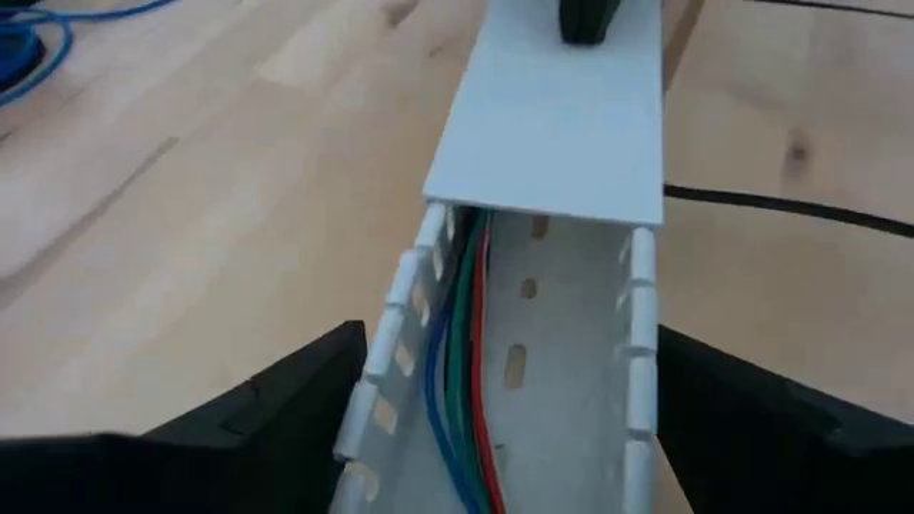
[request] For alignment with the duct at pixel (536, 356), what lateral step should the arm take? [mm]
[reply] 11 mm right
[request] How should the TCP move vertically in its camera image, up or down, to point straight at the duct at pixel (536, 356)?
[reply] Down
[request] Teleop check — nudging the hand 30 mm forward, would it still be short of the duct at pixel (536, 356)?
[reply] No
